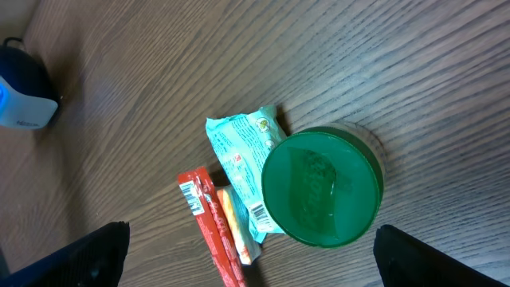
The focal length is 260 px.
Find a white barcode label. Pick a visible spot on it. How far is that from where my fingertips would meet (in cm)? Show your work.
Where the fingertips would meet: pixel (252, 237), depth ≈ 9.5 cm
White barcode label: pixel (188, 187), depth ≈ 24.8 cm
Ahead = object depth - fingertip depth = 24.8 - 9.5 = 15.3 cm
Right of the fingertips ≈ -6.1 cm
Down from the fingertips ≈ 0.9 cm
Straight-line distance = √(ahead² + right² + down²) = √(15.3² + (-6.1)² + 0.9²) = 16.5 cm
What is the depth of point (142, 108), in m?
0.325
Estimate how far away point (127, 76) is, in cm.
33.2
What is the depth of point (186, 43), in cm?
27.8
